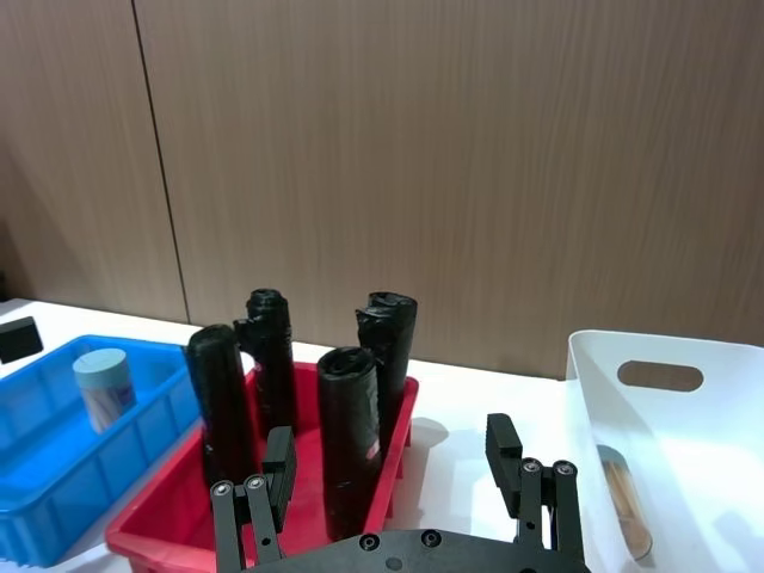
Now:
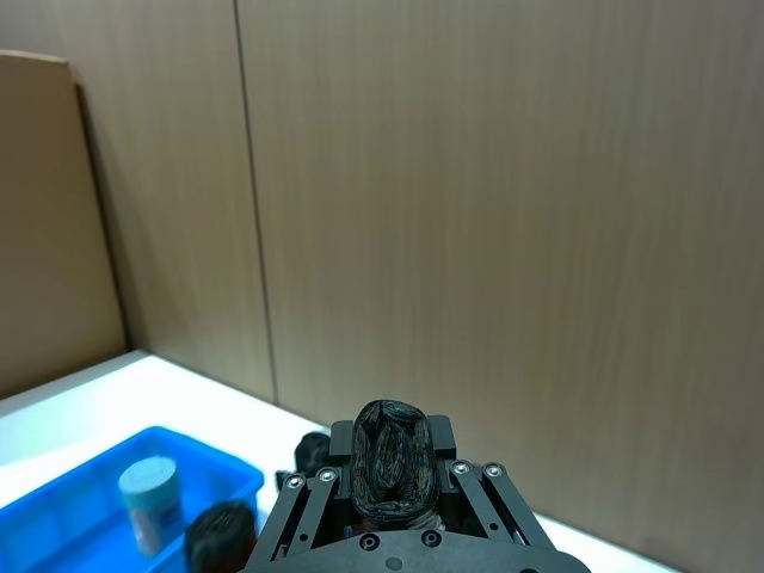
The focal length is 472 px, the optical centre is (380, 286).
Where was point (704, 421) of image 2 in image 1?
[531, 263]
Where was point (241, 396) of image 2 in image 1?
[152, 322]
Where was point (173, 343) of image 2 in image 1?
[66, 287]
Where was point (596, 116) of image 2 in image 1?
[451, 44]
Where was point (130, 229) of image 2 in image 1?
out of view
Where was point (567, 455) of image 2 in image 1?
[445, 309]
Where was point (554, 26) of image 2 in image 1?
out of view
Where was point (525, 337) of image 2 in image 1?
[409, 221]
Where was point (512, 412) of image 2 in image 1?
[403, 284]
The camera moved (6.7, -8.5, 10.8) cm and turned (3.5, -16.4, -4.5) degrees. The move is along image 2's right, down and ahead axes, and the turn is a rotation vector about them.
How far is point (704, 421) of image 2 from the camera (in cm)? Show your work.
Same point in image 1: (531, 263)
Lens distortion: small
Without the rotation = (531, 263) rotated by (-3.5, 16.4, 4.5) degrees = (700, 310)
Shift in y = 310 - 421 = -111 px
Pixels from centre = 310 - 286 = 24 px
Depth = (focal length * move down - pixels from centre * move ahead) / shift = (472 * (-8.5) - 24 * 10.8) / (-111) = (-4012 - 259.2) / (-111) = -4271.2 / (-111) = 38.5 cm
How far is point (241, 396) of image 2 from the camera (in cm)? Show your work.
Same point in image 1: (152, 322)
Lens distortion: small
Without the rotation = (152, 322) rotated by (-3.5, 16.4, 4.5) degrees = (298, 335)
Shift in y = 335 - 396 = -61 px
Pixels from centre = 335 - 286 = 49 px
Depth = (focal length * move down - pixels from centre * move ahead) / shift = (472 * (-8.5) - 49 * 10.8) / (-61) = (-4012 - 529.2) / (-61) = -4541.2 / (-61) = 74.4 cm
